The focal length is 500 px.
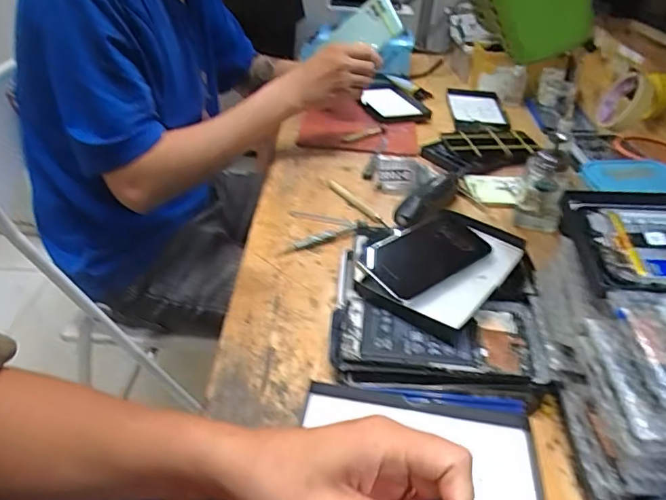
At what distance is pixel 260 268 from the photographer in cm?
55.2

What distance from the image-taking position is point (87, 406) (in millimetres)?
335

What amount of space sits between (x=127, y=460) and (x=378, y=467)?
0.499 feet

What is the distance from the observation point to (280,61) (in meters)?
0.947

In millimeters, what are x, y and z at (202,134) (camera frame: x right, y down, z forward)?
(-180, -160, 695)

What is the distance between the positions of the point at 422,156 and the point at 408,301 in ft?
1.235

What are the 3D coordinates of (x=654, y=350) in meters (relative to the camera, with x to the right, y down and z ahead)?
(0.189, 0.059, 0.296)

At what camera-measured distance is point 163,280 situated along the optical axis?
2.537 ft

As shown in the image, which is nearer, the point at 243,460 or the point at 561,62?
the point at 243,460

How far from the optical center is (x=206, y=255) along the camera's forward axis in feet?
2.591

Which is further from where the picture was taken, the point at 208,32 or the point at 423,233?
the point at 208,32

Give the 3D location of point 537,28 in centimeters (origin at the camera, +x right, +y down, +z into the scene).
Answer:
(16.3, -17.6, 40.1)

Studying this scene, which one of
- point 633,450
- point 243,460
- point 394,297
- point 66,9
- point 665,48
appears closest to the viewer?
point 243,460

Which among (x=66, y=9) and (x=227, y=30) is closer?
(x=66, y=9)

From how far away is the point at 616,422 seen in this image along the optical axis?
326 millimetres

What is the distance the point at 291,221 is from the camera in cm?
62.1

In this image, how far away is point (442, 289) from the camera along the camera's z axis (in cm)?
47.8

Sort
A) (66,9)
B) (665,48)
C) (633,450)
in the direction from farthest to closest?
(665,48) > (66,9) > (633,450)

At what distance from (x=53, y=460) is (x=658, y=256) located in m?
0.414

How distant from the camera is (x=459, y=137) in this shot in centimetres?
79.1

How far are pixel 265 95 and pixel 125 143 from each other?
0.195m

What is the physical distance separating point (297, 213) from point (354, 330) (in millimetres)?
234

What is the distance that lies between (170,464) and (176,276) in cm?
51.7
